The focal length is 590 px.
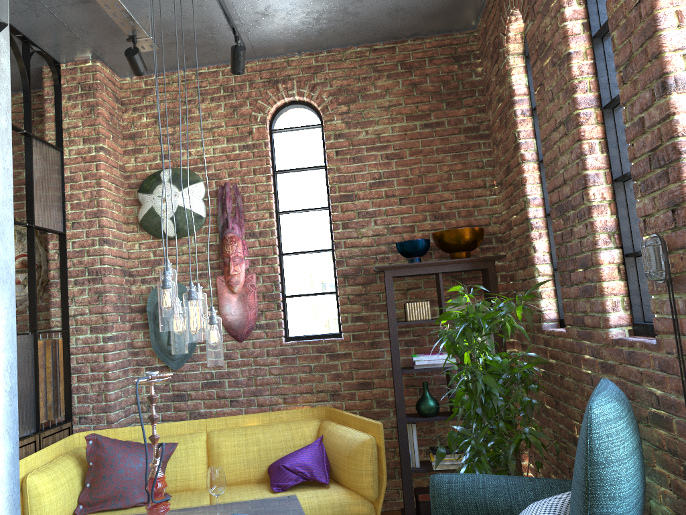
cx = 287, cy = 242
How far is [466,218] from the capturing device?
4.09 meters

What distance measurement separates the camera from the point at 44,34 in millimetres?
3810

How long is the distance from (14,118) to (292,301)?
2618mm

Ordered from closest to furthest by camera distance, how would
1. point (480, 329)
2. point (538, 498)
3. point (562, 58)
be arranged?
point (538, 498) → point (562, 58) → point (480, 329)

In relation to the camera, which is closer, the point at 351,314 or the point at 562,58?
the point at 562,58

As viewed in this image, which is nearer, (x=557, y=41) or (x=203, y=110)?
(x=557, y=41)

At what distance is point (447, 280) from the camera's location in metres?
4.05

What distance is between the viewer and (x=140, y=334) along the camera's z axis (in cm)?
431

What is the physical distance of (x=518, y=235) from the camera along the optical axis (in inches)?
142

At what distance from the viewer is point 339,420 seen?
385 cm

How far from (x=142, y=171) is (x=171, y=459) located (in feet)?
6.80

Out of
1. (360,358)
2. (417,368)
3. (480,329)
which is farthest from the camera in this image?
(360,358)

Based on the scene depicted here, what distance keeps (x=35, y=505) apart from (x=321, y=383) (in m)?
1.90

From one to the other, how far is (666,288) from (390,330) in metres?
1.99

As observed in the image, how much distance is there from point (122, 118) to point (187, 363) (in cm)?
192

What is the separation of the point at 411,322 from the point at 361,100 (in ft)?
5.41

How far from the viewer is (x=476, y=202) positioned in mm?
4079

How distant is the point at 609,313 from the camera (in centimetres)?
240

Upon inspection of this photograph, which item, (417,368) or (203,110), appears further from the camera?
(203,110)

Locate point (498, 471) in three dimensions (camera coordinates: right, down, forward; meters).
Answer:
(0.98, 1.06, 2.73)

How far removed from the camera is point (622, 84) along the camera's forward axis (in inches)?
80.2

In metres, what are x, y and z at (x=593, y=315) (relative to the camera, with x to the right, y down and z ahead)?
(1.31, 0.31, 2.52)

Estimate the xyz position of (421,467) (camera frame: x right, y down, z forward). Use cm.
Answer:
(84, 140, 369)
